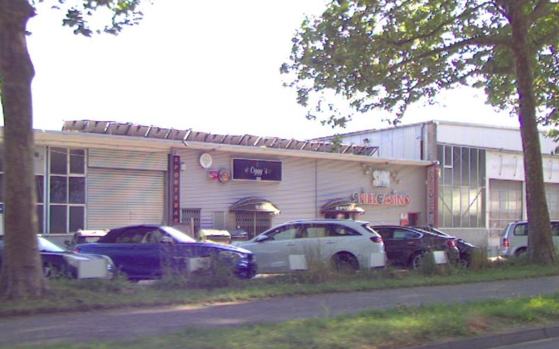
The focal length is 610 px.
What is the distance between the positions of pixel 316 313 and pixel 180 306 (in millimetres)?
1864

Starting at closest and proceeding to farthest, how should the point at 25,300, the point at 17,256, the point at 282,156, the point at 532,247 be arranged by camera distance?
the point at 25,300 < the point at 17,256 < the point at 532,247 < the point at 282,156

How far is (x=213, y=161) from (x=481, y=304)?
20392mm

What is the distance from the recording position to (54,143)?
2545 cm

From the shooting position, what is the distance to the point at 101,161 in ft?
82.7

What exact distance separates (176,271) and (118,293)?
2269 millimetres

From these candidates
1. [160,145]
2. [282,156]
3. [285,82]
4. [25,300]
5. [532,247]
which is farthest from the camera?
[282,156]

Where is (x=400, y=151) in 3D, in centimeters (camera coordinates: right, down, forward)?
(745, -136, 3966)

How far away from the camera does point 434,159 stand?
123 ft

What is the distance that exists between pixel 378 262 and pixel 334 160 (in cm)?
1917

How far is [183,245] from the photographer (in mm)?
12355

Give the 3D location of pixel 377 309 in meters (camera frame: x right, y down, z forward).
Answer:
(1.24, 1.68, 7.98)

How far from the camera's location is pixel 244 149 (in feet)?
97.2

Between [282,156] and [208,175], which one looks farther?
[282,156]

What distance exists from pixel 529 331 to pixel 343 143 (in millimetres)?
26852

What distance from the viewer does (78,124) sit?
2393 cm

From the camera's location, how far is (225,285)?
10004 millimetres

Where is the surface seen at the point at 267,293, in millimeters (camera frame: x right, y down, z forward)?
(-198, 1791, 9457)

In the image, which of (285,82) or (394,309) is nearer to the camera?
(394,309)

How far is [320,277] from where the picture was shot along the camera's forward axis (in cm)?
1146

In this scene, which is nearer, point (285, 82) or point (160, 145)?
point (285, 82)

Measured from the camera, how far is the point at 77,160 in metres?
24.8

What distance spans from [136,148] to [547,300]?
63.9ft
